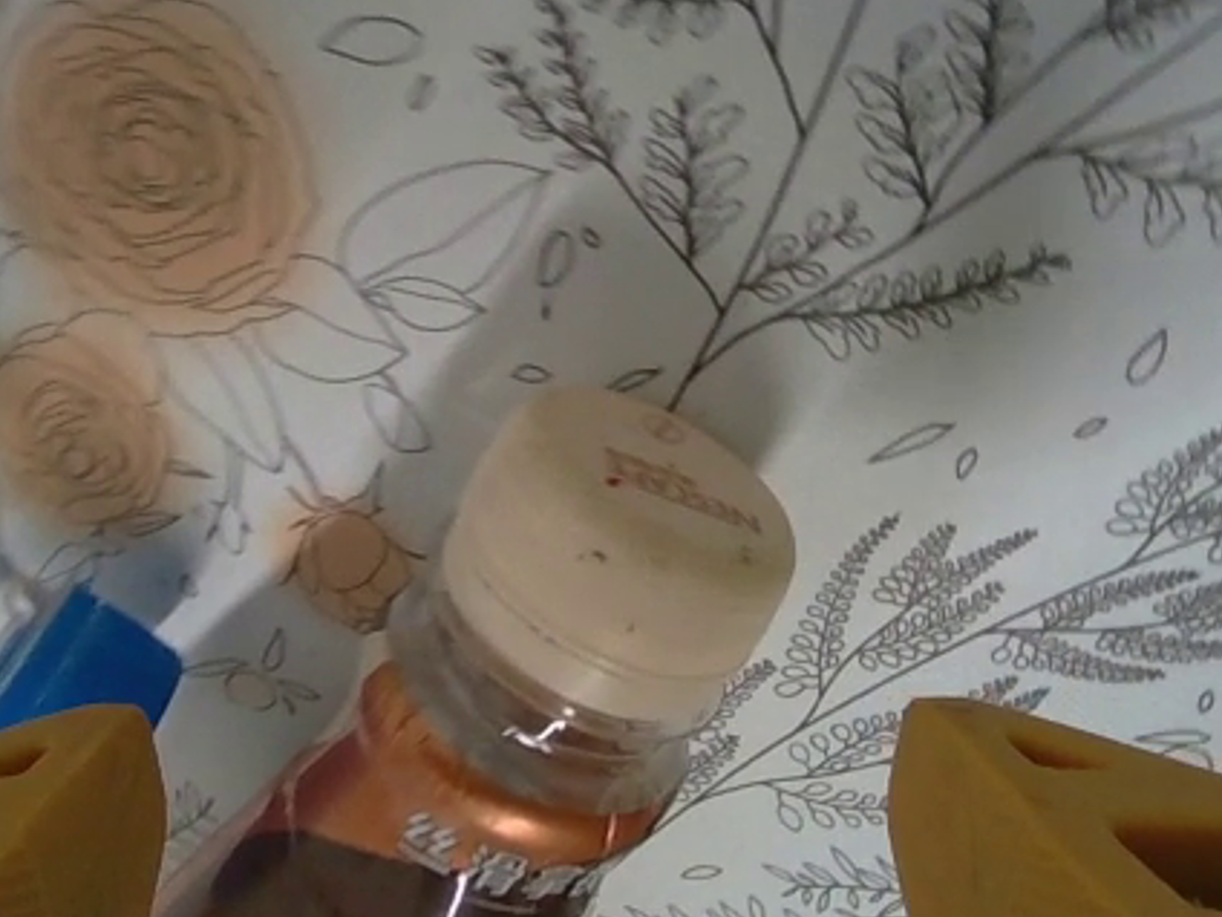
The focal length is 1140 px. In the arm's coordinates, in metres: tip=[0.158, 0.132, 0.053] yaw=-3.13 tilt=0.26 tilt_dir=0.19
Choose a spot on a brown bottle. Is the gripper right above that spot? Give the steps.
Brown bottle: at (592, 557)
Where the gripper would land: (556, 677)
Error right in the image ≈ 0.002 m
Error up in the image ≈ 0.011 m
Image right, in the arm's axes = (cos(yaw), sin(yaw)) = (cos(-3.13), sin(-3.13)) = (-1.000, -0.012)
Image up, in the arm's axes = (-sin(yaw), cos(yaw)) = (0.012, -1.000)
Move = error right × image right + error up × image up = 0.002 × (-1.000, -0.012) + 0.011 × (0.012, -1.000) = (-0.002, -0.011) m
Target = tip + move = (0.158, 0.132) + (-0.002, -0.011) = (0.156, 0.121) m
Distance to move = √((-0.002)² + (-0.011)²) = 0.011 m
Lined up (within 0.02 m)? 0.011 < 0.02, so yes
